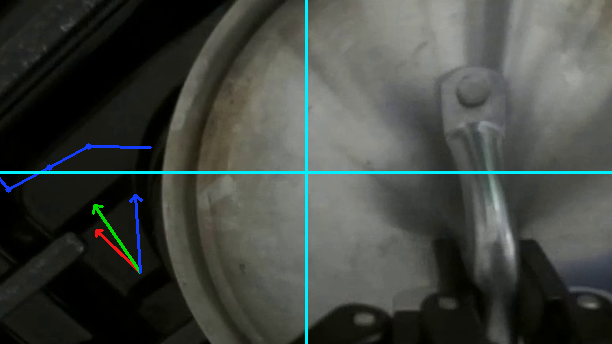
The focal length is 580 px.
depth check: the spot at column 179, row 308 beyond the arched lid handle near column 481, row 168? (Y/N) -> Y
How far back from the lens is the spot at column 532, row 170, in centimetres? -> Seen from the camera, the spot at column 532, row 170 lies at a depth of 16.3 cm.
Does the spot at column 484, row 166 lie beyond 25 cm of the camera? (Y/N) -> N
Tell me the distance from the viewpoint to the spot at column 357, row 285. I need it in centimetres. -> Along the camera's viewing axis, the spot at column 357, row 285 is 17.8 cm out.
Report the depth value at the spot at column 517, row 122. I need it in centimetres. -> The estimated depth of the spot at column 517, row 122 from the camera is 16.2 cm.
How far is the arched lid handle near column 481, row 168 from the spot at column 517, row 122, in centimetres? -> Between the arched lid handle near column 481, row 168 and the spot at column 517, row 122, the distance is 2.0 cm.
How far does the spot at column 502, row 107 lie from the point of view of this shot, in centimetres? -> The photo places the spot at column 502, row 107 at a depth of 15.8 cm.
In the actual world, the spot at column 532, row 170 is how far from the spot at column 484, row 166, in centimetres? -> The segment joining the spot at column 532, row 170 and the spot at column 484, row 166 has a length of 2.0 cm.
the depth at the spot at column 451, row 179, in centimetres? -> The photo places the spot at column 451, row 179 at a depth of 16.5 cm.
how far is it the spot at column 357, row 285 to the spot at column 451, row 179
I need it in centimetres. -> distance from the spot at column 357, row 285 to the spot at column 451, row 179 is roughly 4.4 cm
